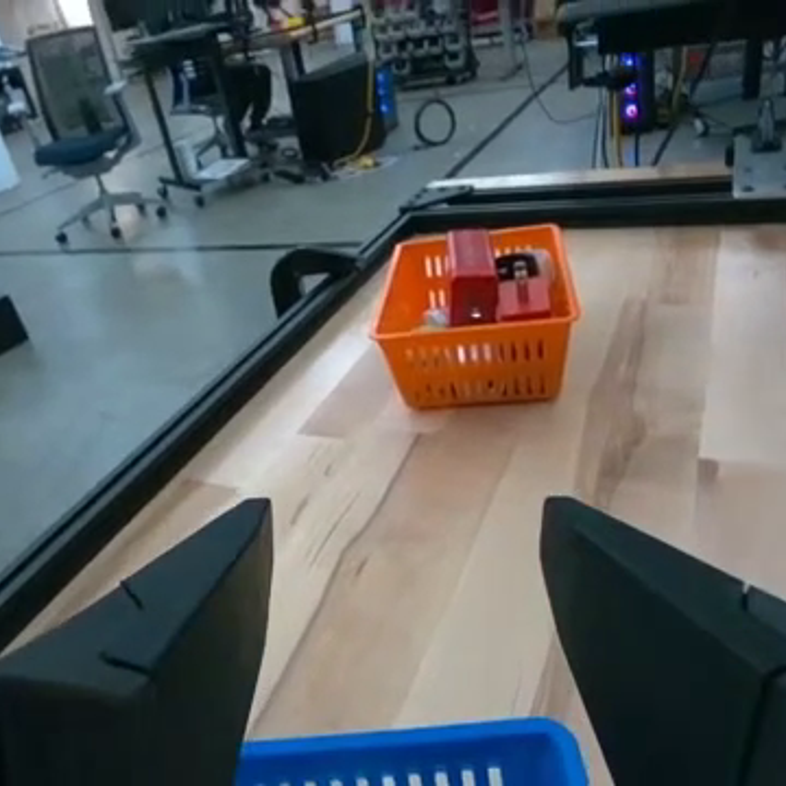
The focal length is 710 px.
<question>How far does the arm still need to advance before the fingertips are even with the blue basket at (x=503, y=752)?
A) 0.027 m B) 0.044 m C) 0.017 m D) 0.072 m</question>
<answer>B</answer>
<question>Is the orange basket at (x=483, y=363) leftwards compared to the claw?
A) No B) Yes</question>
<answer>A</answer>
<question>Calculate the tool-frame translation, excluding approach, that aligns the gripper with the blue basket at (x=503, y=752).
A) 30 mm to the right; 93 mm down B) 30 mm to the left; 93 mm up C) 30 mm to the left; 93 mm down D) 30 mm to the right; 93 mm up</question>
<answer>A</answer>
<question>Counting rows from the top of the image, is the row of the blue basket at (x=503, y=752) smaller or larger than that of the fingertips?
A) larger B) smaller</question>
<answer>A</answer>
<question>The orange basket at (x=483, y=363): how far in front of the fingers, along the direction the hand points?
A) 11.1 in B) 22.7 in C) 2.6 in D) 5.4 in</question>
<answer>A</answer>
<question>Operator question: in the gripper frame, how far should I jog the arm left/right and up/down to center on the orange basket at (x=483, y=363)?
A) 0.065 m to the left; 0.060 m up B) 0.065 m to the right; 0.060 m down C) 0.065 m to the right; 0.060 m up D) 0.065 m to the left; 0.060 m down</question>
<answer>B</answer>
